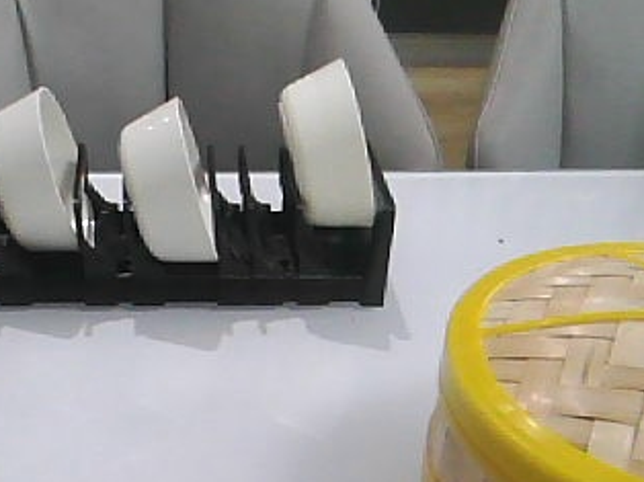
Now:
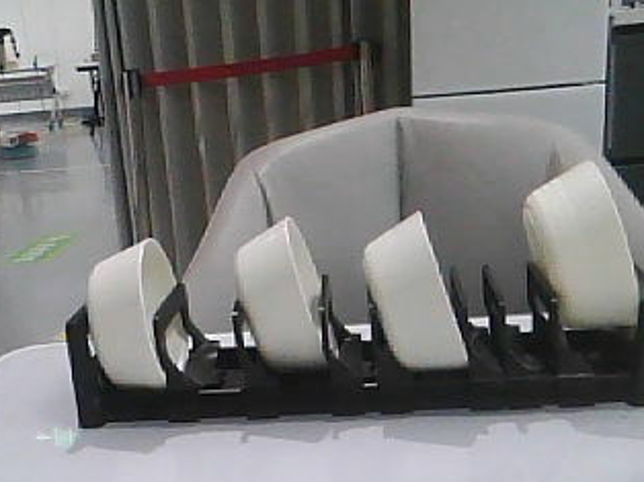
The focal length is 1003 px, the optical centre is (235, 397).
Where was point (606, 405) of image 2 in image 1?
[338, 304]
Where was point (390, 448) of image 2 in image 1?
[140, 348]
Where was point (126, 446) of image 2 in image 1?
out of view
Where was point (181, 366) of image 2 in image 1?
out of view
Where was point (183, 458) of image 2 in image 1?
out of view
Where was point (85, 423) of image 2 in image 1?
out of view
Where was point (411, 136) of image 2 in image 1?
out of view
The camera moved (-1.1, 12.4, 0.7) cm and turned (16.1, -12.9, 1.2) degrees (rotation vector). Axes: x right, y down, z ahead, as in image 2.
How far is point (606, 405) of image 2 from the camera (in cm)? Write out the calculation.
Same point in image 1: (338, 304)
Lens distortion: small
Without the rotation = (338, 304) rotated by (-16.1, 12.9, -1.2) degrees = (581, 587)
Parallax in y = 587 − 405 = 182 px
Pixels from centre = 587 − 397 = 190 px
Depth = (focal length × move down − pixels from centre × move ahead) ÷ parallax = (1003 × 12.4 − 190 × 0.7) ÷ 182 = (12437.2 − 133) ÷ 182 = 12304.2 ÷ 182 = 67.6 cm
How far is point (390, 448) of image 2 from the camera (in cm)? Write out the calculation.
Same point in image 1: (140, 348)
Lens distortion: small
Without the rotation = (140, 348) rotated by (-16.1, 12.9, -1.2) degrees = (371, 635)
Parallax in y = 635 − 448 = 187 px
Pixels from centre = 635 − 397 = 238 px
Depth = (focal length × move down − pixels from centre × move ahead) ÷ parallax = (1003 × 12.4 − 238 × 0.7) ÷ 187 = (12437.2 − 166.6) ÷ 187 = 12270.6 ÷ 187 = 65.6 cm
